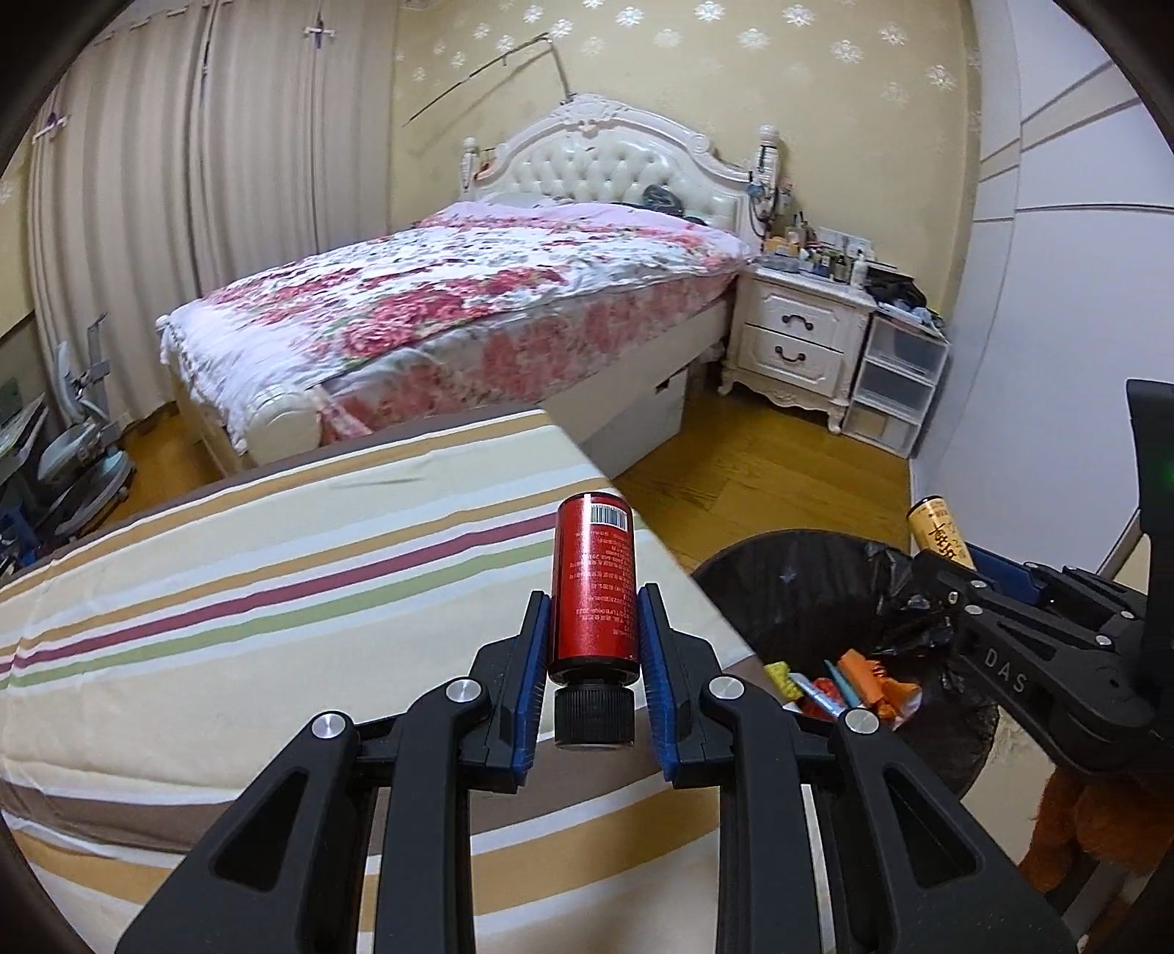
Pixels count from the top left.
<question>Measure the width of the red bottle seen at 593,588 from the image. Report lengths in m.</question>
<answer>The red bottle seen at 593,588: about 0.021 metres.</answer>
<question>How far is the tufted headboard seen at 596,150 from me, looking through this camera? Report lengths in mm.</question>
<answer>About 1804 millimetres from the camera.</answer>
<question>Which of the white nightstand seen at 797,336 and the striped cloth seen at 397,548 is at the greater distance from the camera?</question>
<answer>The white nightstand is further away.</answer>
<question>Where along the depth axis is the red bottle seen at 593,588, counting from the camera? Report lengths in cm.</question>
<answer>11.1 centimetres from the camera.</answer>
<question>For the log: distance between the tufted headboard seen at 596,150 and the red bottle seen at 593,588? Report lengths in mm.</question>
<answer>About 2440 millimetres apart.</answer>
